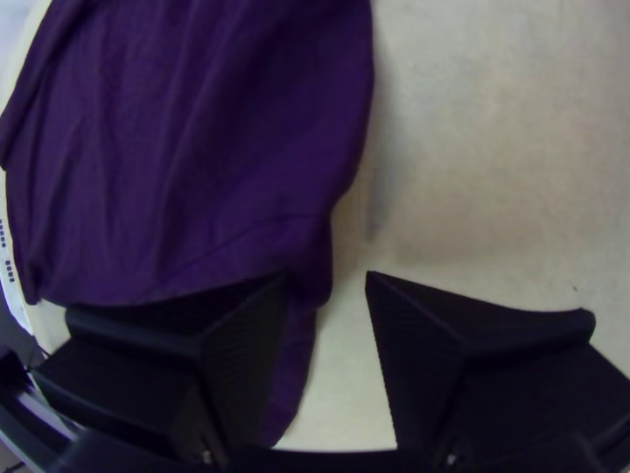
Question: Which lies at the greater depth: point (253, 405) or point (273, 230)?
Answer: Point (273, 230)

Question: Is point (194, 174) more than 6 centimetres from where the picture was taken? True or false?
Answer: True

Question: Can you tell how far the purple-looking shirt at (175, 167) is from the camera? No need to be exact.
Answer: 13 centimetres

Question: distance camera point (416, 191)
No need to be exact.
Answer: 11 centimetres

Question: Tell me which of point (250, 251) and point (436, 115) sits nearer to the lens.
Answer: Point (436, 115)

